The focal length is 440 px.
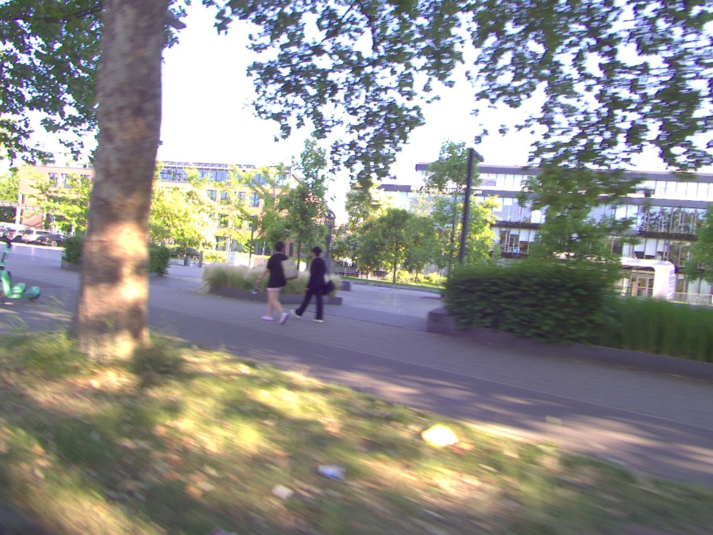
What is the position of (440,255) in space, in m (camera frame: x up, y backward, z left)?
(0.53, -20.80, -4.04)

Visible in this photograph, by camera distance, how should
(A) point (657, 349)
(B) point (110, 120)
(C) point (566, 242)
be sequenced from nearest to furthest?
(B) point (110, 120) < (A) point (657, 349) < (C) point (566, 242)

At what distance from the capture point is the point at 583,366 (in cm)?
725

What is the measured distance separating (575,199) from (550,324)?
2.56 m

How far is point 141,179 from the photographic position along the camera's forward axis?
174 inches

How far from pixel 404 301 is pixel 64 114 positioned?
12410 millimetres

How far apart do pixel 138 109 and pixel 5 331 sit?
167 inches

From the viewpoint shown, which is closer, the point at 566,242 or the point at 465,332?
the point at 465,332

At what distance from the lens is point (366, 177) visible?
449 inches

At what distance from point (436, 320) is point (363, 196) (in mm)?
4270

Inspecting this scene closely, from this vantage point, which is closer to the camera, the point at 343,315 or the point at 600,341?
the point at 600,341

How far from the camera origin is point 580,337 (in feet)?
25.4

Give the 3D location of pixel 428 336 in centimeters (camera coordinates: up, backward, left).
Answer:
(-138, -902, -152)

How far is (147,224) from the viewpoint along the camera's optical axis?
453cm

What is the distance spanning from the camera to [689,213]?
49.9 m

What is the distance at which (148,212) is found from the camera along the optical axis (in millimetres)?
4527

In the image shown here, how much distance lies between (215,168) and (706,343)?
7862 cm

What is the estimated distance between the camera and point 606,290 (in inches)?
305

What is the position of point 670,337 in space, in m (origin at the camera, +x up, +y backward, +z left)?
(-1.16, -7.23, -5.38)

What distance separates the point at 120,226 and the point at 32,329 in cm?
354

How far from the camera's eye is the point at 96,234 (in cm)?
431

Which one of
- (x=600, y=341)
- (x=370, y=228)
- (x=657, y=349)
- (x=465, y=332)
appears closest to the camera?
(x=657, y=349)

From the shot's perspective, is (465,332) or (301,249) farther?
(301,249)
